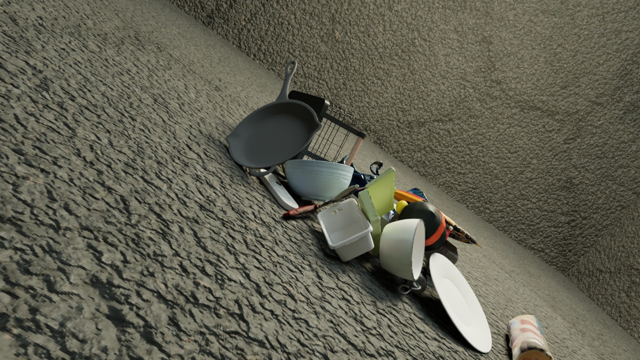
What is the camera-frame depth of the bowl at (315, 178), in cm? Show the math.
Edge pixels: (284, 170), (352, 175)
Real size across the line of sight ≈ 14.5 cm
Size in pixels = √((352 − 284)² + (175 − 170)²) = 68 px
Focal length ≈ 460 px
Distance = focal length × real size ÷ size in pixels = 460 × 14.5 ÷ 68 = 98.1 cm
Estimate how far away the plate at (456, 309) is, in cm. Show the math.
Edge pixels: (433, 253), (488, 352)
Real size across the line of sight ≈ 22.6 cm
Size in pixels = √((488 − 433)² + (352 − 253)²) = 113 px
Distance = focal length × real size ÷ size in pixels = 460 × 22.6 ÷ 113 = 92.0 cm
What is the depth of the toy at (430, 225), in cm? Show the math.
Edge pixels: (407, 204), (443, 243)
Real size across the line of sight ≈ 11.0 cm
Size in pixels = √((443 − 407)² + (243 − 204)²) = 53 px
Distance = focal length × real size ÷ size in pixels = 460 × 11.0 ÷ 53 = 95.5 cm
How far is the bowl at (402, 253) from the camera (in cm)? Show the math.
Edge pixels: (406, 219), (406, 280)
Real size across the line of sight ≈ 11.4 cm
Size in pixels = 280 − 219 = 61 px
Distance = focal length × real size ÷ size in pixels = 460 × 11.4 ÷ 61 = 86.0 cm
